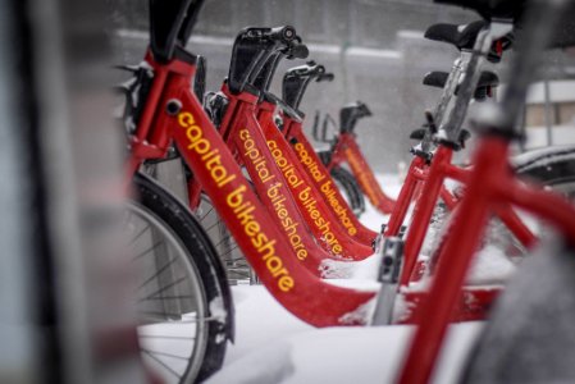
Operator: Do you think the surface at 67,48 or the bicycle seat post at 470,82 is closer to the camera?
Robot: the surface at 67,48
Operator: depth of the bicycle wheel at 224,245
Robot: ~271 centimeters
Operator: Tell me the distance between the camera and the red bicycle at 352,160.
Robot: ~488 centimeters
